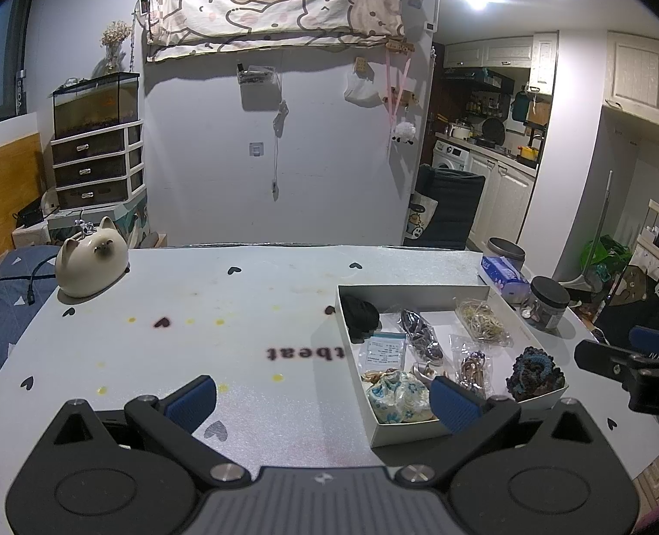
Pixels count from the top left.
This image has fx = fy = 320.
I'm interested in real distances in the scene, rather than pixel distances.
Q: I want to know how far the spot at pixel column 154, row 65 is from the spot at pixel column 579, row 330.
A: about 159.3cm
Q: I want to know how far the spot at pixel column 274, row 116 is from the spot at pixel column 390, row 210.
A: about 64.6cm
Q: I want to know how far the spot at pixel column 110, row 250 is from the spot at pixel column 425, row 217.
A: about 133.2cm
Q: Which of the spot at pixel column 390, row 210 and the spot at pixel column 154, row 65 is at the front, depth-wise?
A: the spot at pixel column 154, row 65
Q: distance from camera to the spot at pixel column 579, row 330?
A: about 56.8cm
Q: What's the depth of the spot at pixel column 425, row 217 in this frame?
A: about 150.3cm
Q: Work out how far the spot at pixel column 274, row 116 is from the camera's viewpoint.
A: about 114.7cm
